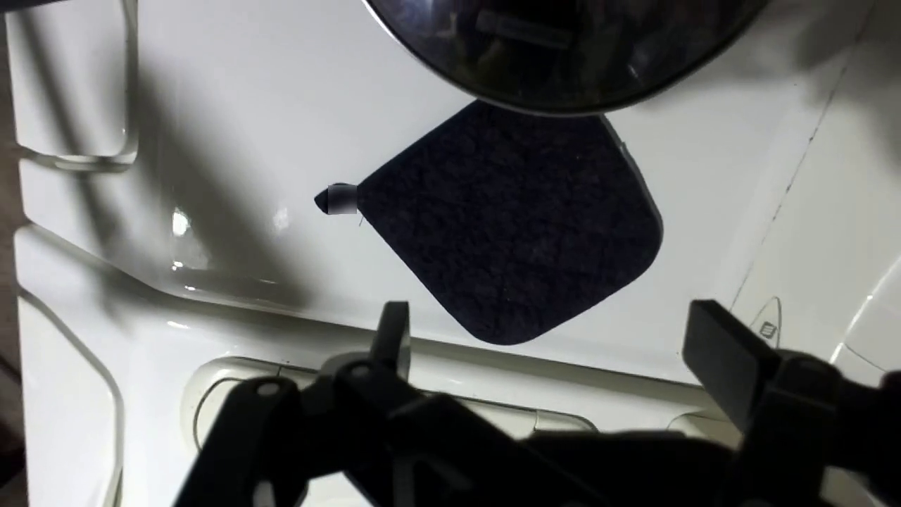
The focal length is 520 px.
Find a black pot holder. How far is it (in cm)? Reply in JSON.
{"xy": [508, 205], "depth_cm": 34.7}
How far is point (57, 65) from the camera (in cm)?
34.0
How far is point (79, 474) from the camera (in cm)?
43.8
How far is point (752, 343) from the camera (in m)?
0.129
